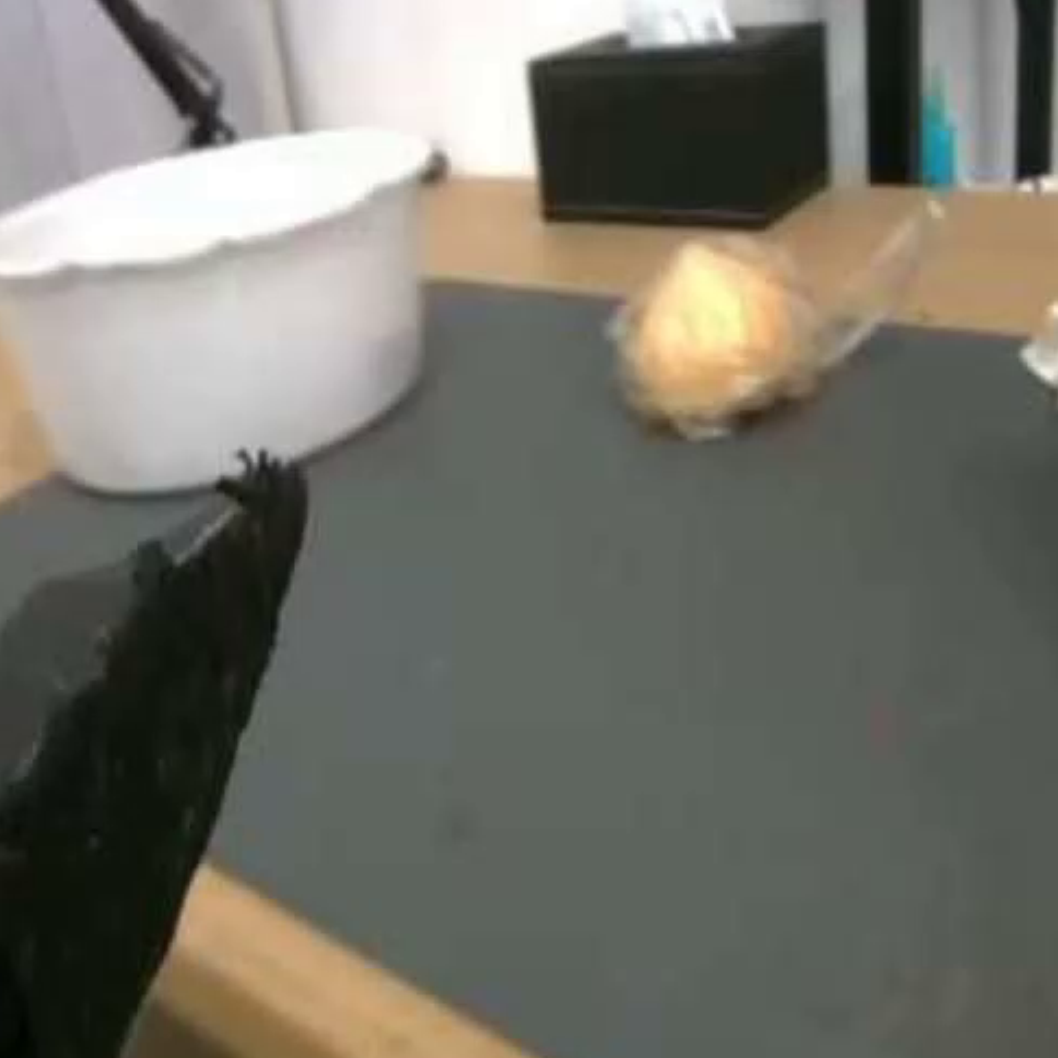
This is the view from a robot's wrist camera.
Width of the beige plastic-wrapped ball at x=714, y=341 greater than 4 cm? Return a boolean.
true
